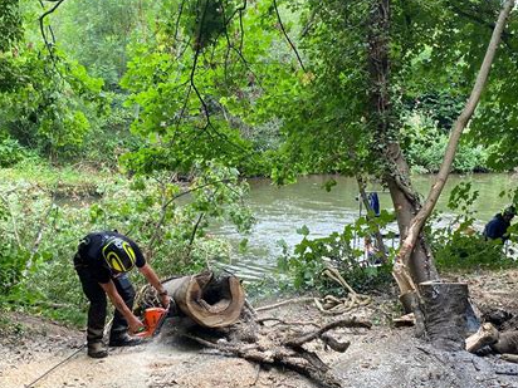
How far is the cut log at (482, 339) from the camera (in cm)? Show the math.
Edge pixels: (468, 352), (495, 327)
Actual size ≈ 30.6 cm
Size in pixels = √((495 − 468)² + (352 − 327)²) = 37 px
Focal length ≈ 550 px
Depth = focal length × actual size ÷ size in pixels = 550 × 30.6 ÷ 37 = 454.9 cm
